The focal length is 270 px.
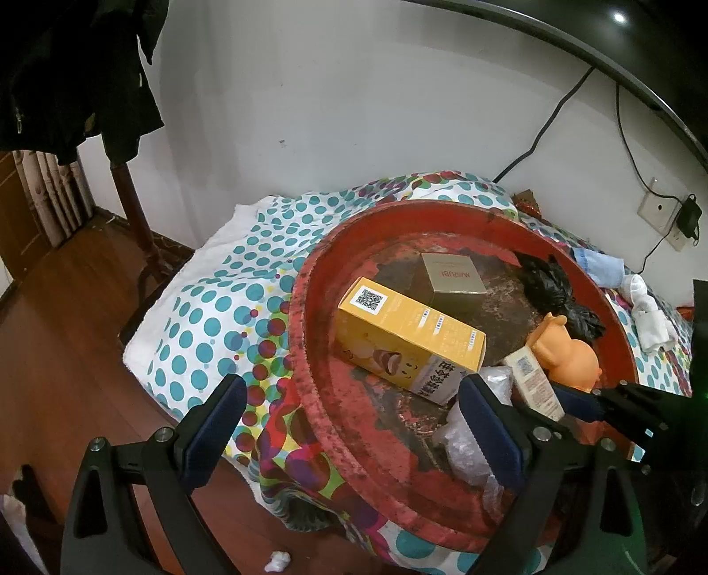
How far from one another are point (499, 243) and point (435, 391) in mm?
226

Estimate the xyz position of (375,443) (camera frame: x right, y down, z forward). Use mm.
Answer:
(13, 87, 148)

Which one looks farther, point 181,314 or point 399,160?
point 399,160

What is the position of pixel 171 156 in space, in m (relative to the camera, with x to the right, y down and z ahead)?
(-0.613, -0.486, 0.681)

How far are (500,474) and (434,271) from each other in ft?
0.482

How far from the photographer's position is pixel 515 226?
276 millimetres

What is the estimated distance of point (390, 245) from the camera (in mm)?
276

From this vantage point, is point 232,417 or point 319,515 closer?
point 232,417

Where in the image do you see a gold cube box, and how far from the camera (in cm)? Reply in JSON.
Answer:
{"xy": [452, 281], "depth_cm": 18.4}

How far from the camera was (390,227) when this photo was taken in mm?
274

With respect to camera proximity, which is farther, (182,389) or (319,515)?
(319,515)

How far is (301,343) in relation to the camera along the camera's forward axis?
148 millimetres

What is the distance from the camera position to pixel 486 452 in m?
0.077

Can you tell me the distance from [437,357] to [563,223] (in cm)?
45.8

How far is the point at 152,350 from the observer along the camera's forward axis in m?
0.312

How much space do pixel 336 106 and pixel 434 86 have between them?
190 mm

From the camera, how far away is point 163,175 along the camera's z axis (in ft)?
2.510

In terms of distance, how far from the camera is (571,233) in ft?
1.251

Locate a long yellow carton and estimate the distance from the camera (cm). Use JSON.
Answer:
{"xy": [409, 339], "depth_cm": 14.1}
